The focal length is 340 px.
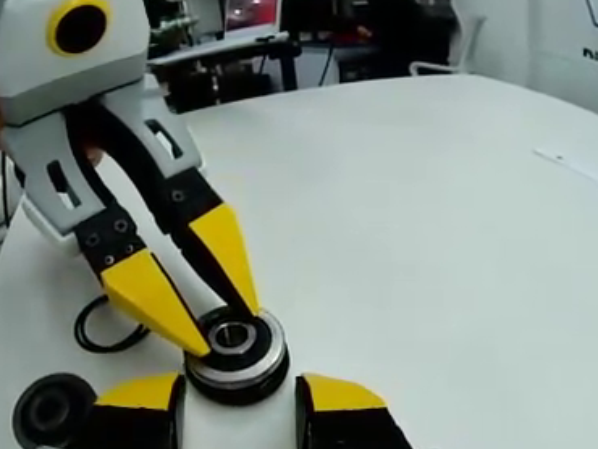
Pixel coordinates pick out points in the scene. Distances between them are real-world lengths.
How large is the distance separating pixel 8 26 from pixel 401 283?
22.1 centimetres

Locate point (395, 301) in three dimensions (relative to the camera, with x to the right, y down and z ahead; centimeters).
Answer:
(5.1, 4.0, 17.1)

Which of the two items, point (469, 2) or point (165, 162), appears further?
point (469, 2)

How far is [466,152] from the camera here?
1.114 ft

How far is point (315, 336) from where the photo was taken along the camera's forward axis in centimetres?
15.4

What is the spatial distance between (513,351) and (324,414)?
110 mm

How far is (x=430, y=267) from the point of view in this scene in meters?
0.192

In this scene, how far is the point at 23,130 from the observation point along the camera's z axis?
109 mm

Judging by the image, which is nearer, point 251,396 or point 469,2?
point 251,396

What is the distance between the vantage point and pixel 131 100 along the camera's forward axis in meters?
0.144

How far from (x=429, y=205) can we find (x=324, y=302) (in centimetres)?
12.8

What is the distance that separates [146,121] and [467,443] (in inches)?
7.82

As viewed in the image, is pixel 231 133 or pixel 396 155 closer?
pixel 396 155

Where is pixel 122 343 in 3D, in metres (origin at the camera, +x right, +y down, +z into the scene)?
(-0.085, 0.061, 0.145)

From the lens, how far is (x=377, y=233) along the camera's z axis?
0.223 m

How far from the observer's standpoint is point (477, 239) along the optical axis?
0.691ft

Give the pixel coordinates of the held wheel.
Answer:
(236,356)

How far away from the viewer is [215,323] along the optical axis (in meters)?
0.136
